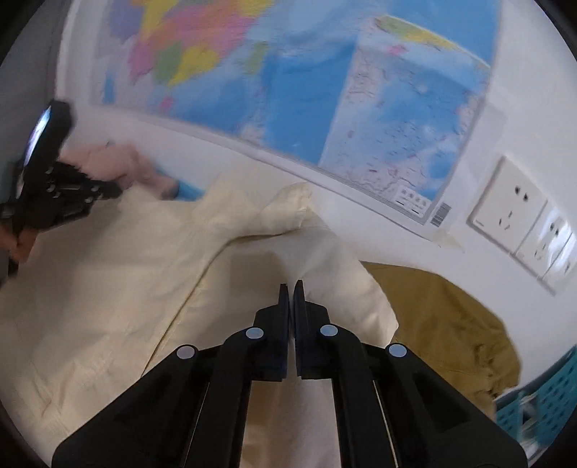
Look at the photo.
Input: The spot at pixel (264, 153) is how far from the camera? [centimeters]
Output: 28
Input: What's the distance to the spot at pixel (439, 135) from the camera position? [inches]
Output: 7
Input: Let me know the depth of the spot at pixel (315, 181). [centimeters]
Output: 27
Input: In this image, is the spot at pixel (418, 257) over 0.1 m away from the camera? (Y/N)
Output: Y
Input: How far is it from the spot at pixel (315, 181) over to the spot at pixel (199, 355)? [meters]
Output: 0.23
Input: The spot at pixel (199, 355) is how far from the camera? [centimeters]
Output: 7
